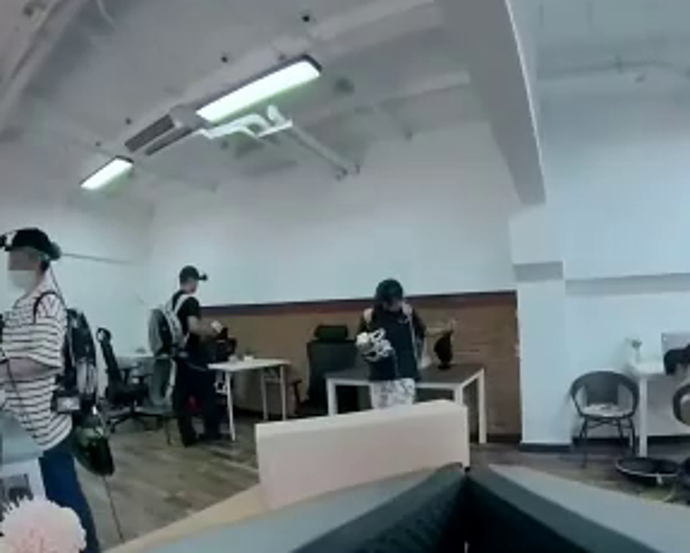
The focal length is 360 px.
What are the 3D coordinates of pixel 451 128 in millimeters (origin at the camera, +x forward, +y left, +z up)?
(3333, -990, 1490)

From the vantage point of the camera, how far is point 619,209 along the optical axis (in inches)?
94.88

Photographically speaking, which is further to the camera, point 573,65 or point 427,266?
point 427,266

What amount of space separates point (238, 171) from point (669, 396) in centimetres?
533.9

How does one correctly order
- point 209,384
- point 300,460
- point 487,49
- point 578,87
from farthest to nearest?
point 209,384 > point 578,87 > point 487,49 > point 300,460

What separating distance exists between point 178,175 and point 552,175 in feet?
14.711

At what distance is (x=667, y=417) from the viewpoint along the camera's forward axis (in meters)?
2.077

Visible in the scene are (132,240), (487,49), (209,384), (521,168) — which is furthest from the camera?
(132,240)

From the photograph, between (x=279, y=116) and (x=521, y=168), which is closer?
(x=521, y=168)

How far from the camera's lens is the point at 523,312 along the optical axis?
271.7cm

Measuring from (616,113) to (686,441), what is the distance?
9.842 feet

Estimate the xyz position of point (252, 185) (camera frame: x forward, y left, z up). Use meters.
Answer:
(4.726, 1.200, 1.153)

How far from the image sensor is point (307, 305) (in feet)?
13.544

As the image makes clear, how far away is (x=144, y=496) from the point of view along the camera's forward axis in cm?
234.8

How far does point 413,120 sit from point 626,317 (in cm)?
270.9

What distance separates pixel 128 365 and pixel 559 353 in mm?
5139

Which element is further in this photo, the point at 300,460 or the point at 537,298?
the point at 537,298

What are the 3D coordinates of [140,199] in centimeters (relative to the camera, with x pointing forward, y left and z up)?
(549.7, 316.2, 115.3)

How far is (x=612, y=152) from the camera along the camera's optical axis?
8.055ft

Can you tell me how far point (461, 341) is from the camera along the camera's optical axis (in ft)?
10.519

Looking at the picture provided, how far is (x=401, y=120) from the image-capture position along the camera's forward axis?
339.6cm

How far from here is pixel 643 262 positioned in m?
2.282

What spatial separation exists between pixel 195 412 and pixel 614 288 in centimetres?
426.1
